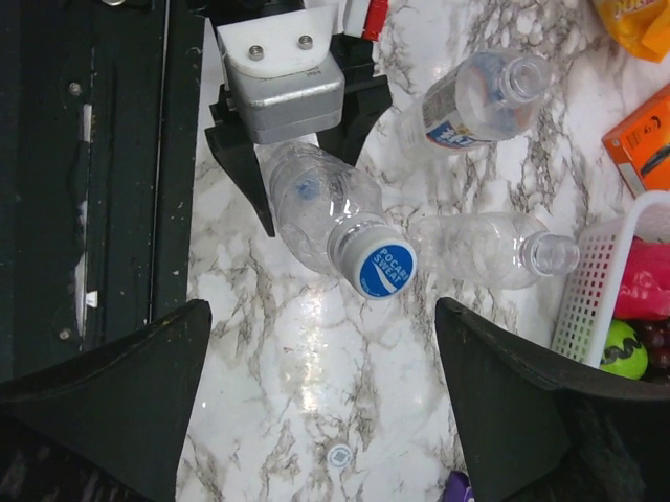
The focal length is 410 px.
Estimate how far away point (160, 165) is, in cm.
41.8
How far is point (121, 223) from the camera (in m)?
0.411
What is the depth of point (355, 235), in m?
0.175
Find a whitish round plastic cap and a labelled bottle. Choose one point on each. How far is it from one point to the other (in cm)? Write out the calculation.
Whitish round plastic cap: pixel (340, 455), depth ≈ 45.9 cm
Labelled bottle: pixel (485, 104), depth ≈ 30.2 cm
Gap in the image plane ≈ 35.4 cm
Depth gap = 45.9 - 30.2 = 15.7 cm
Straight-line distance = sqrt(gap in the image plane^2 + depth gap^2) = sqrt(35.4^2 + 15.7^2) = 38.7 cm
